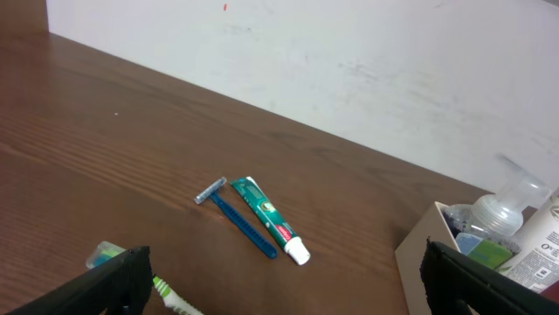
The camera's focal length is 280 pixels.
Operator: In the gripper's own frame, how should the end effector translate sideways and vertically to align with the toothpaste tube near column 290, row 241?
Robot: right: 0.4 inches / down: 5.6 inches
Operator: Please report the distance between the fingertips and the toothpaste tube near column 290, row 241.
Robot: 8.6 inches
